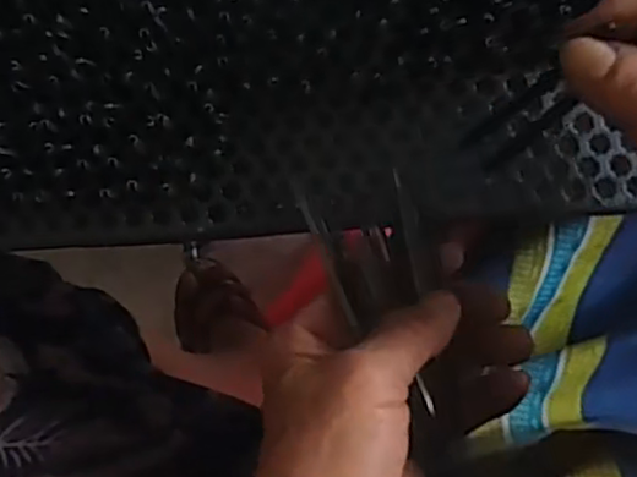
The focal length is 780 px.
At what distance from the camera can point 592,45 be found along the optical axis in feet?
0.79

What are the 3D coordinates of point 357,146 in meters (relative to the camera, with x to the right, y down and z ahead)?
(0.014, -0.039, 0.328)

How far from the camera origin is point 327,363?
0.959 feet

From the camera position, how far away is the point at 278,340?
1.023 ft

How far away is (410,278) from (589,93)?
0.11 metres

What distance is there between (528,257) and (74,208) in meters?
0.23

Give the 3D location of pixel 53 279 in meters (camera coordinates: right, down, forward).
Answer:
(-0.166, 0.025, 0.471)

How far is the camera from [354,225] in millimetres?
323

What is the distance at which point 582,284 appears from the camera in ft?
1.45

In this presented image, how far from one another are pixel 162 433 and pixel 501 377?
0.602 feet

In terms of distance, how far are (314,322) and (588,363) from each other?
6.13 inches

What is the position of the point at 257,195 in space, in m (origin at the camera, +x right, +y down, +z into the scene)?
(-0.027, -0.019, 0.326)

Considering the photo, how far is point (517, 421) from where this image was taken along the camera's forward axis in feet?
1.33

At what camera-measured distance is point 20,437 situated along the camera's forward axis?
38.7cm

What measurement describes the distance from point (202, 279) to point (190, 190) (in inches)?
20.42

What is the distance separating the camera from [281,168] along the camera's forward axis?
1.070 feet

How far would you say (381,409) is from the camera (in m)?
0.28
